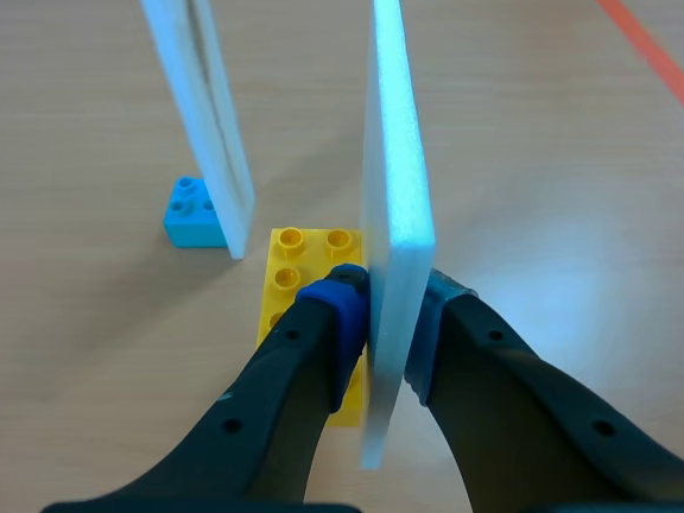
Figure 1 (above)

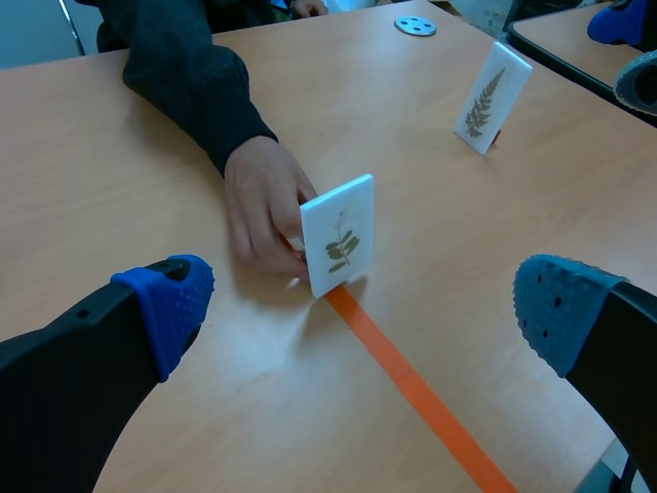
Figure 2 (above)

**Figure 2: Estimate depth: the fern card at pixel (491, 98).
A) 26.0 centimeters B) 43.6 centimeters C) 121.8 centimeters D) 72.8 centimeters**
B

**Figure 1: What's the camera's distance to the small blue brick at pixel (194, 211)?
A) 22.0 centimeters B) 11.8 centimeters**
A

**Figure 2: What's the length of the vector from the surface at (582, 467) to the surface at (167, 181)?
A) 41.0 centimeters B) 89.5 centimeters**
A

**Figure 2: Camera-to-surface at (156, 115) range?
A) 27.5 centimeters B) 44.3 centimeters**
B

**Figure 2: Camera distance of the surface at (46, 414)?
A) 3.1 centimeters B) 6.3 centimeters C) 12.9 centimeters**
B

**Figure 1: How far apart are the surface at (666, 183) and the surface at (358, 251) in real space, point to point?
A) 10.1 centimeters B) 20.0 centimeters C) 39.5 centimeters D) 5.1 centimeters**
B

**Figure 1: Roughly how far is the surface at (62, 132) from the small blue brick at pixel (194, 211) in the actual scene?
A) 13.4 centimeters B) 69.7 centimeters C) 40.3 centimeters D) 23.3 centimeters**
A

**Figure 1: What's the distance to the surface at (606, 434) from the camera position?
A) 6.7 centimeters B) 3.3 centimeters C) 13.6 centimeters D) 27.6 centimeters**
A

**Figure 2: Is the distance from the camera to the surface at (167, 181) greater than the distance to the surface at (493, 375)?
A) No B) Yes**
B

